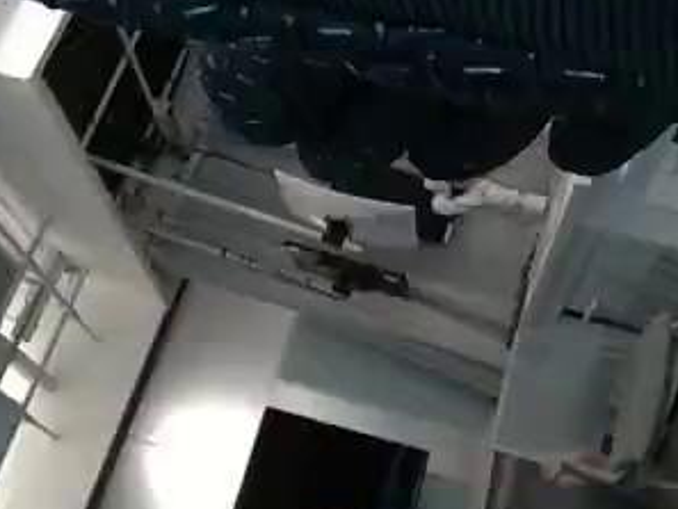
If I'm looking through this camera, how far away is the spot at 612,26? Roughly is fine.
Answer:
8 centimetres
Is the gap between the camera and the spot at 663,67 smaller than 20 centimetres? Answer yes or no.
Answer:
Yes
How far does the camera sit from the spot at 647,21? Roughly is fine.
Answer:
8 centimetres
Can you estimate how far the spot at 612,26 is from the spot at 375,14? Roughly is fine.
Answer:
2 centimetres
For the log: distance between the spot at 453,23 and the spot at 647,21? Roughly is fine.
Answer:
2 centimetres
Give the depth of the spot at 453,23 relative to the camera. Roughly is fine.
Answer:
9 centimetres
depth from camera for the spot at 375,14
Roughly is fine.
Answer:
9 centimetres
